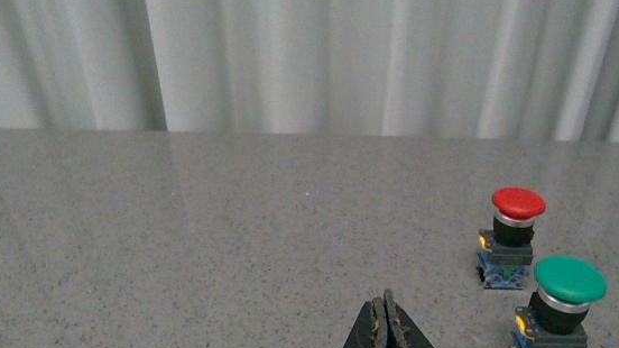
(1) Which vertical direction in the frame gets the green button over to the red cap at x=518, y=203?
Solution: Up.
(2) Is the red cap at x=518, y=203 too wide to go between the gripper's fingers at their full opening of 2.9 inches?
Solution: No.
(3) Which side of the image should the red cap at x=518, y=203 move toward to become horizontally centred?
Solution: Left.
